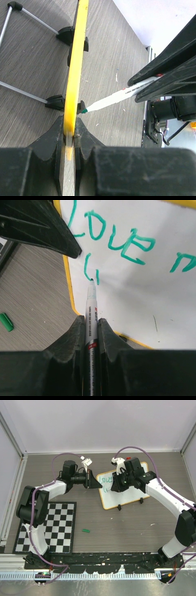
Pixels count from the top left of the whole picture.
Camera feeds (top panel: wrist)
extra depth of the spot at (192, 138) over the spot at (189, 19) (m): 0.198
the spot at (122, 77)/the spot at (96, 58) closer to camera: spot at (96, 58)
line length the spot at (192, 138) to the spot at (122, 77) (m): 0.560
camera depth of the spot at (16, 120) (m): 0.233
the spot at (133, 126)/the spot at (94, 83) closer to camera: spot at (94, 83)
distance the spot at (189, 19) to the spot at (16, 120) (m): 0.689
